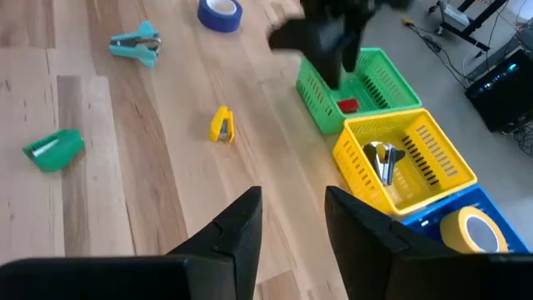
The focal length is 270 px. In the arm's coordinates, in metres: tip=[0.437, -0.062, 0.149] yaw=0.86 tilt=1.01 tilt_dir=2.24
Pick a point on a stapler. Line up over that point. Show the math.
Stapler: pixel (136, 45)
Where the gripper would land: (232, 272)
Gap right in the picture ≈ -0.136 m
Gap up in the picture ≈ 0.227 m
Picture right, in the arm's axes = (cos(yaw), sin(yaw)) = (cos(0.86), sin(0.86)) = (0.652, 0.758)
Picture up, in the arm's axes = (-sin(yaw), cos(yaw)) = (-0.758, 0.652)
Move = gap right × picture right + gap up × picture up = -0.136 × (0.652, 0.758) + 0.227 × (-0.758, 0.652) = (-0.261, 0.045) m
New position = tip + move = (0.437, -0.062) + (-0.261, 0.045) = (0.176, -0.017) m
Distance to move = √((-0.261)² + 0.045²) = 0.265 m
Lined up already (within 0.02 m)? 0.265 ≥ 0.02, so no
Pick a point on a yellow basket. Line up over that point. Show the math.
Yellow basket: pixel (434, 173)
Where the gripper would land: (232, 272)
Gap right in the picture ≈ 0.259 m
Gap up in the picture ≈ 0.135 m
Picture right, in the arm's axes = (cos(yaw), sin(yaw)) = (cos(0.86), sin(0.86)) = (0.652, 0.758)
Picture up, in the arm's axes = (-sin(yaw), cos(yaw)) = (-0.758, 0.652)
Move = gap right × picture right + gap up × picture up = 0.259 × (0.652, 0.758) + 0.135 × (-0.758, 0.652) = (0.067, 0.284) m
New position = tip + move = (0.437, -0.062) + (0.067, 0.284) = (0.504, 0.222) m
Distance to move = √(0.067² + 0.284²) = 0.292 m
Lined up already (within 0.02 m)? 0.292 ≥ 0.02, so no
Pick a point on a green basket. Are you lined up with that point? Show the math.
Green basket: pixel (376, 84)
Where the gripper would land: (232, 272)
Gap right in the picture ≈ 0.197 m
Gap up in the picture ≈ 0.277 m
Picture right, in the arm's axes = (cos(yaw), sin(yaw)) = (cos(0.86), sin(0.86)) = (0.652, 0.758)
Picture up, in the arm's axes = (-sin(yaw), cos(yaw)) = (-0.758, 0.652)
Move = gap right × picture right + gap up × picture up = 0.197 × (0.652, 0.758) + 0.277 × (-0.758, 0.652) = (-0.082, 0.330) m
New position = tip + move = (0.437, -0.062) + (-0.082, 0.330) = (0.355, 0.268) m
Distance to move = √((-0.082)² + 0.330²) = 0.340 m
Lined up (within 0.02 m)? 0.340 ≥ 0.02, so no
